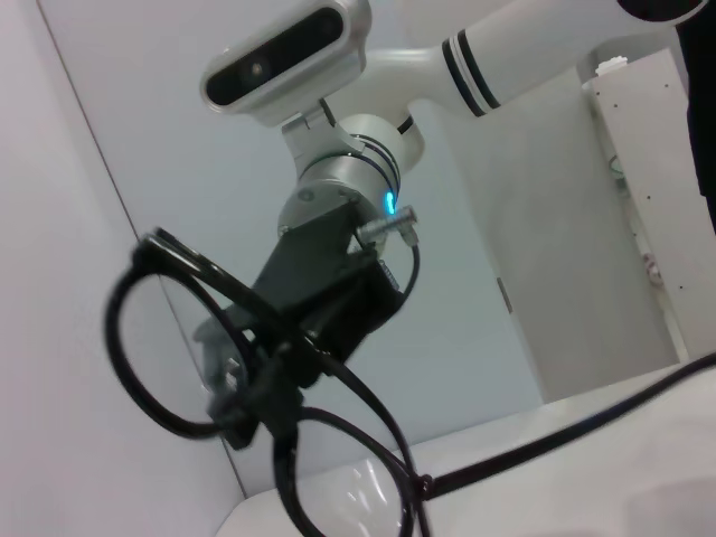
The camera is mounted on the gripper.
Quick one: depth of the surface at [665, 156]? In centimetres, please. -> 170.2 centimetres or so.
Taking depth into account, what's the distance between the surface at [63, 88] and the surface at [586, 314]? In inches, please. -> It comes to 59.1 inches.
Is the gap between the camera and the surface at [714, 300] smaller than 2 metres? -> yep
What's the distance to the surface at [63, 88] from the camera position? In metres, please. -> Its depth is about 0.809 metres.
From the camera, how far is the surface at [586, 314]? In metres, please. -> The depth is 1.889 metres.
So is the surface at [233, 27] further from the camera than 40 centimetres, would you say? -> yep
